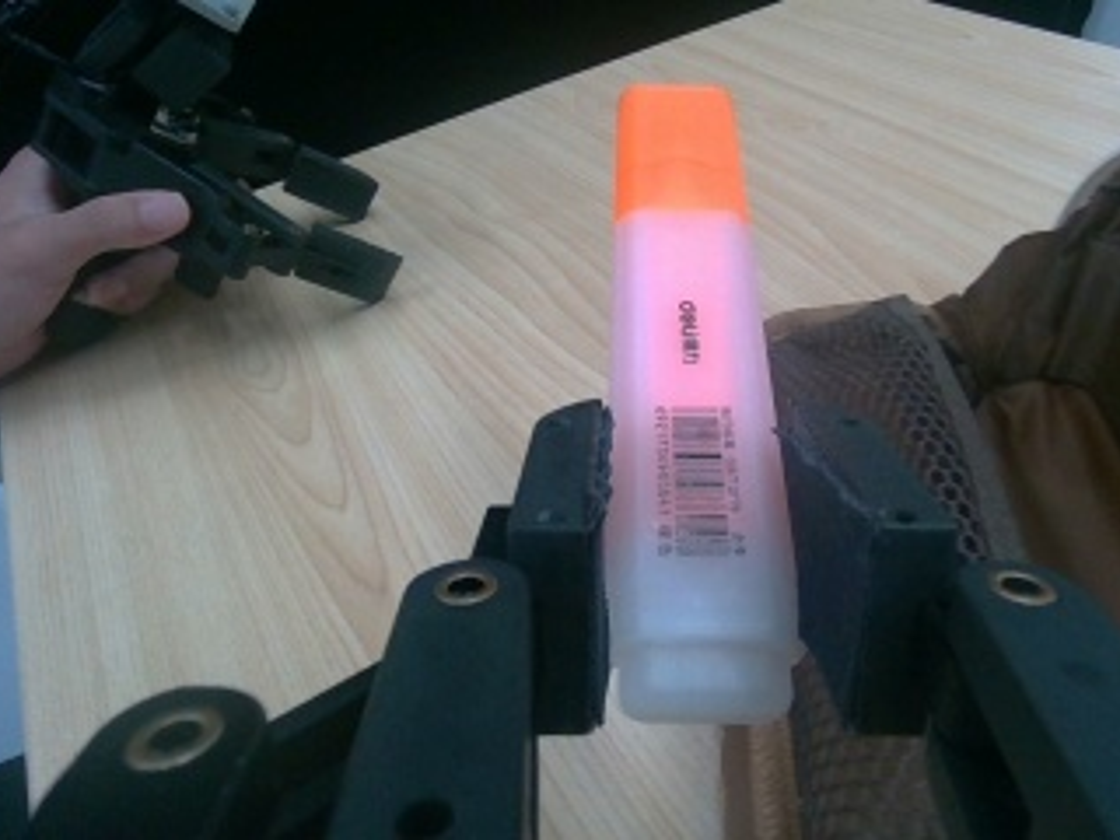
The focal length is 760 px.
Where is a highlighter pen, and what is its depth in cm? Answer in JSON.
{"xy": [698, 540], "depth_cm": 9.3}
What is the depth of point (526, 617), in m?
0.07
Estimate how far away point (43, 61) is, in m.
0.28
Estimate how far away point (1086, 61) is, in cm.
44.2
